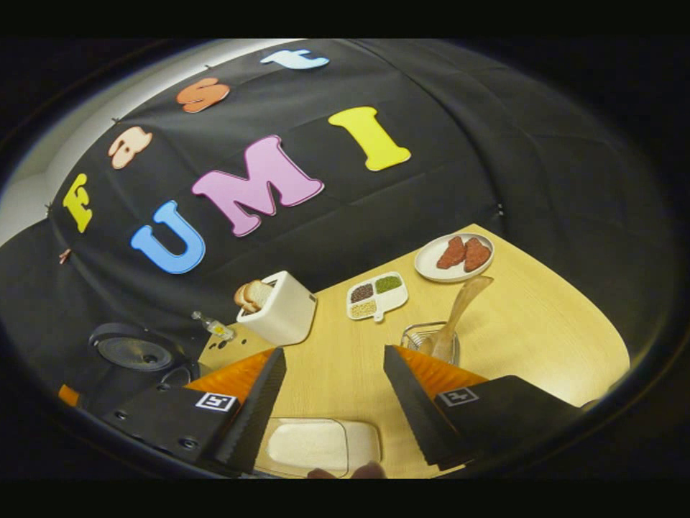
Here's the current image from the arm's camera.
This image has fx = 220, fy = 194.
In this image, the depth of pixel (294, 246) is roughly 27.2 inches.
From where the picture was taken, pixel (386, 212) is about 26.0 inches away.
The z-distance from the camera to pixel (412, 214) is 26.5 inches.
